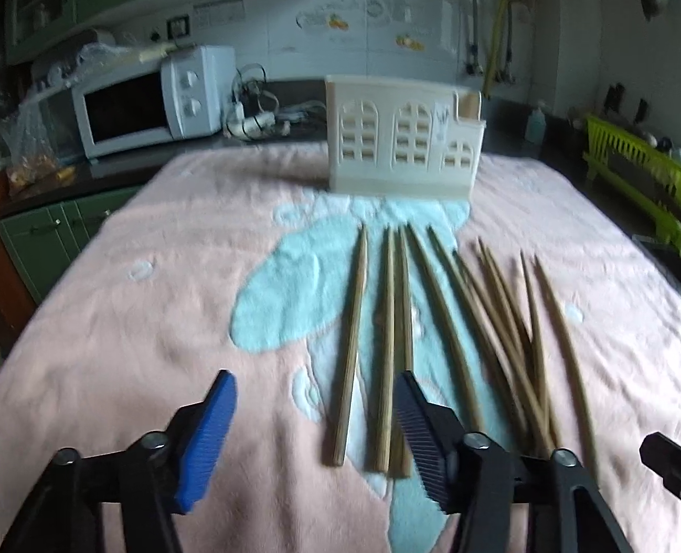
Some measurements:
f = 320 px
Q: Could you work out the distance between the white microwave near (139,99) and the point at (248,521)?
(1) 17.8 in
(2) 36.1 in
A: (2)
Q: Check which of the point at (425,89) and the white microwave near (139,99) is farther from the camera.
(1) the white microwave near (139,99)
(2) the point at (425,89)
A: (1)
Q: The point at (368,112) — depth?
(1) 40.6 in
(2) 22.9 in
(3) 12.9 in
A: (3)
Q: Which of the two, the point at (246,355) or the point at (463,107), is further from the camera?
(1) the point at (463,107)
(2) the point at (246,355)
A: (1)
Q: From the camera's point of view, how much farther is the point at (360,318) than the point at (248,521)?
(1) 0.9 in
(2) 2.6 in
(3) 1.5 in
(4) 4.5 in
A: (4)
